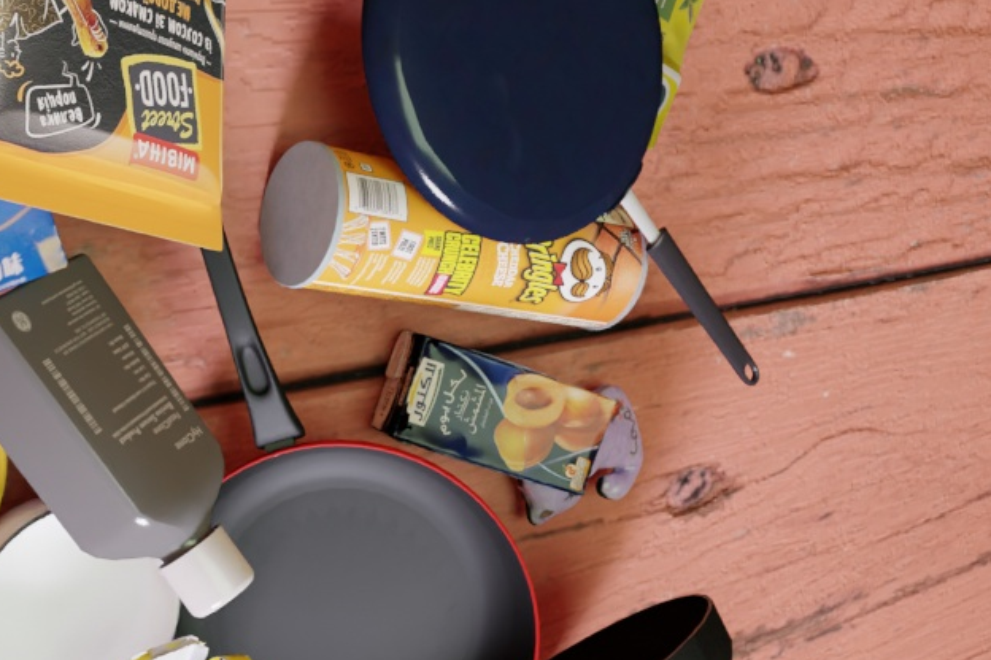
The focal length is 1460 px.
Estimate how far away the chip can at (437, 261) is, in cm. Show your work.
Edges: (260, 205), (642, 291)
Actual span across the line of sight ≈ 21.5 cm
Span in the image = √((642 - 260)² + (291 - 205)²) = 392 px
Depth = focal length × actual span / span in the image = 1460 × 21.5 / 392 = 80.1 cm
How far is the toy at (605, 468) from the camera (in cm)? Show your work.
Edges: (630, 402), (529, 522)
Actual span across the line of sight ≈ 9.9 cm
Span in the image = √((630 - 529)² + (522 - 402)²) = 157 px
Depth = focal length × actual span / span in the image = 1460 × 9.9 / 157 = 92.1 cm
